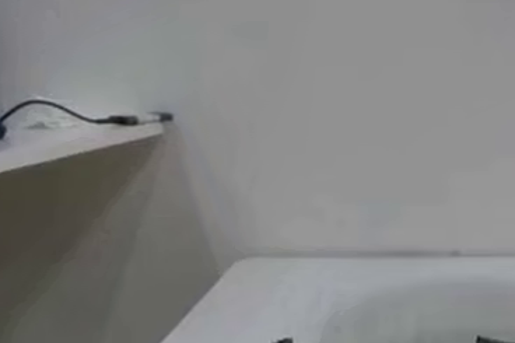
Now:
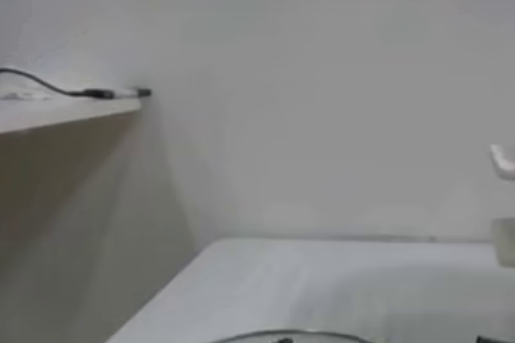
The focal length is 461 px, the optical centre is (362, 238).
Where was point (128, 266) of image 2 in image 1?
[152, 288]
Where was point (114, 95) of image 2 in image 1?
[137, 121]
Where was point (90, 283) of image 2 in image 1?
[115, 306]
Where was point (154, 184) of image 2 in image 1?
[177, 206]
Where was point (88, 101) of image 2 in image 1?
[112, 128]
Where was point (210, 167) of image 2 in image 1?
[232, 188]
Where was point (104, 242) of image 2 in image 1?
[128, 265]
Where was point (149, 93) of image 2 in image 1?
[170, 117]
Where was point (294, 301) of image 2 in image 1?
[322, 320]
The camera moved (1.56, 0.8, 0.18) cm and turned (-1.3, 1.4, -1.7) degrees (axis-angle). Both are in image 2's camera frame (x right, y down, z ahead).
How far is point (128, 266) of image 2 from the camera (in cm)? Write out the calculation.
In image 1: (152, 288)
Lens distortion: small
Without the rotation = (152, 288) rotated by (1.3, -1.4, 1.7) degrees = (137, 271)
Shift in x = 137 - 128 = 9 px, too small to triangulate
Estimated depth ≈ 76.1 cm
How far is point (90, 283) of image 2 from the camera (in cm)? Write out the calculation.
In image 1: (115, 306)
Lens distortion: small
Without the rotation = (115, 306) rotated by (1.3, -1.4, 1.7) degrees = (99, 289)
Shift in x = 99 - 90 = 9 px, too small to triangulate
Estimated depth ≈ 77.8 cm
